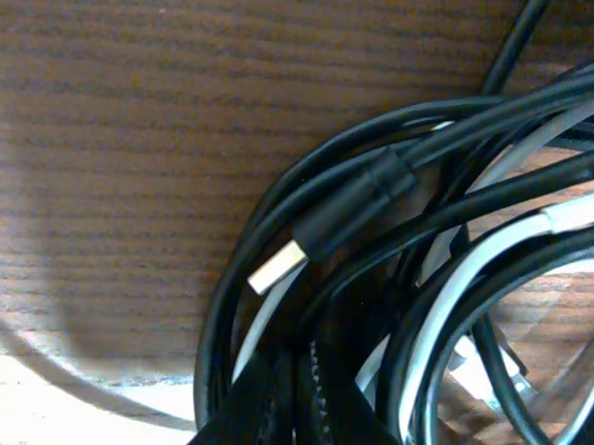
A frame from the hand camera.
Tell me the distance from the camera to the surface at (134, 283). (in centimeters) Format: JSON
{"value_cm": 8.6}
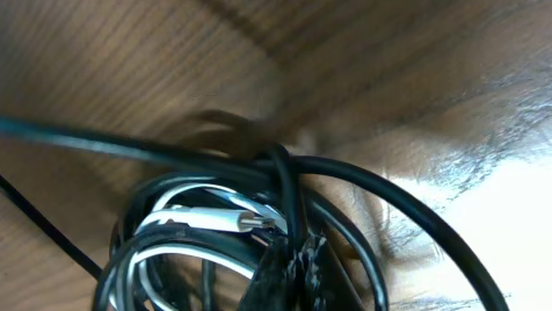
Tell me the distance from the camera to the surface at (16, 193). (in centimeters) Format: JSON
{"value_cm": 19.8}
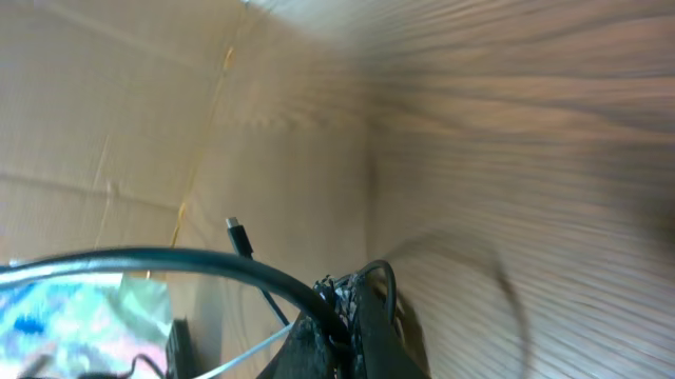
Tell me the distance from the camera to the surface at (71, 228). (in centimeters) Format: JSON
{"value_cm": 83.1}
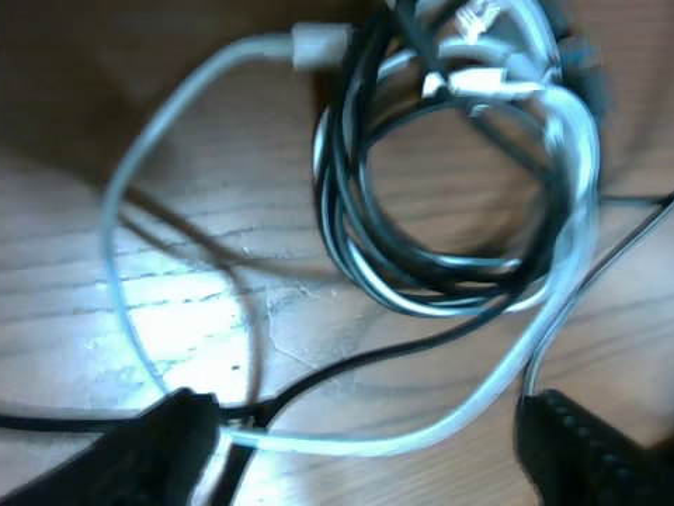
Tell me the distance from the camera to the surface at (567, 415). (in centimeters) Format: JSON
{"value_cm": 7.9}
